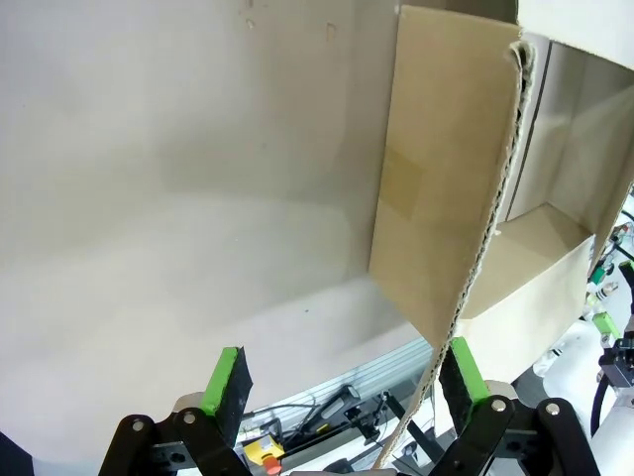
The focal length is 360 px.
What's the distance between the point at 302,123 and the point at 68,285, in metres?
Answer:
0.199
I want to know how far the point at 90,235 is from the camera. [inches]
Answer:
7.9
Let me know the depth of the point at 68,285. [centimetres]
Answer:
20.8
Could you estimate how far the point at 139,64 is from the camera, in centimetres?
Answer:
16.0
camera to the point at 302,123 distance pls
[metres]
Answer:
0.232
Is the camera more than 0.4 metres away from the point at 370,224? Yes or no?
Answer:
no
